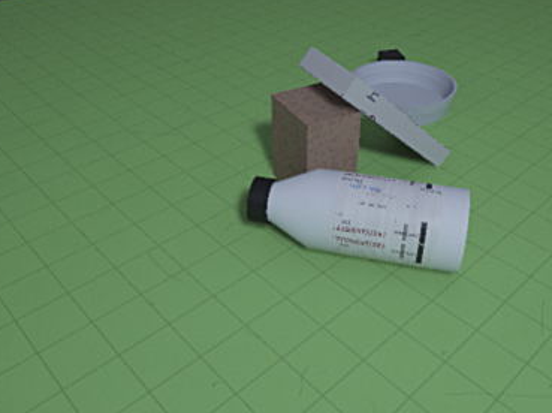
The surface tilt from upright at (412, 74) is 13 degrees.
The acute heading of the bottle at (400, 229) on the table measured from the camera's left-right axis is 16 degrees.
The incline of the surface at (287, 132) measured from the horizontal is 90 degrees.
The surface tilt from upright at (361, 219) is 33 degrees.
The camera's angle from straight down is 52 degrees.
